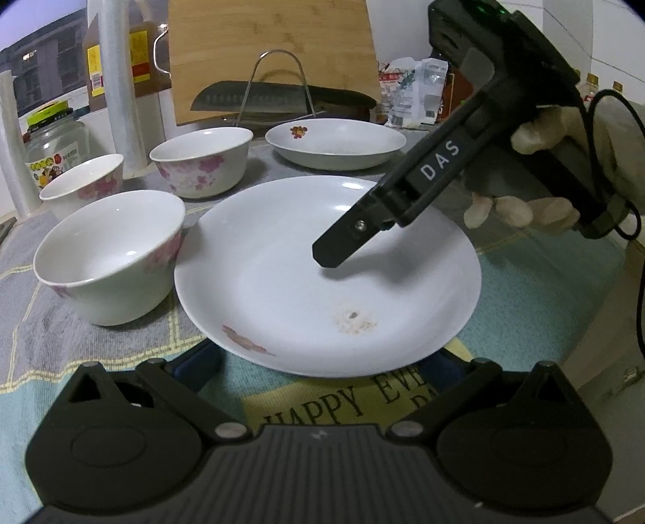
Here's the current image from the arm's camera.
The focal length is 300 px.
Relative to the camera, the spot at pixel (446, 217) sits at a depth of 191 mm.
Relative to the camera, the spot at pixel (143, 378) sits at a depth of 78 mm.
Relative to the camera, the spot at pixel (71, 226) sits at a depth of 159 mm.
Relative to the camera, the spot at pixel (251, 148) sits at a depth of 395 mm.
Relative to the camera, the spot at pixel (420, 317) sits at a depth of 157 mm.
